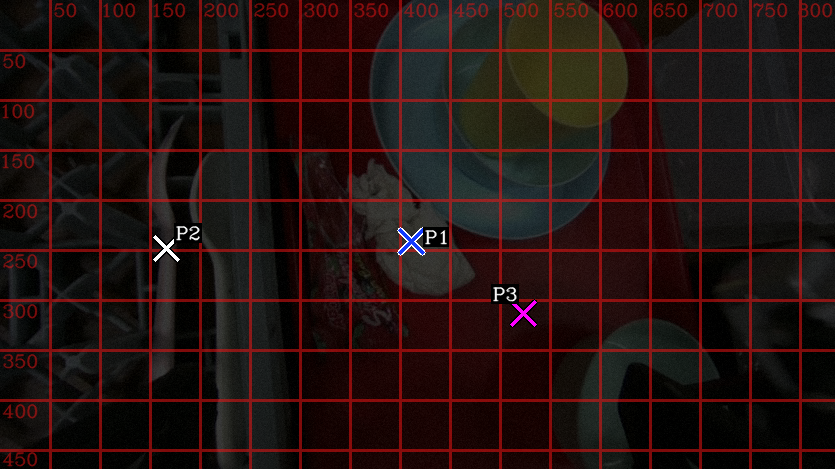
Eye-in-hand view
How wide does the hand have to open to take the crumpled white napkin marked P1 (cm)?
Approximately 4.2cm

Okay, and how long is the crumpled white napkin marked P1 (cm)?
Approximately 8.7cm

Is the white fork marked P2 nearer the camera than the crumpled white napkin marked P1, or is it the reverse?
The white fork

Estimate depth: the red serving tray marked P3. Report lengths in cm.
Approximately 29.4cm

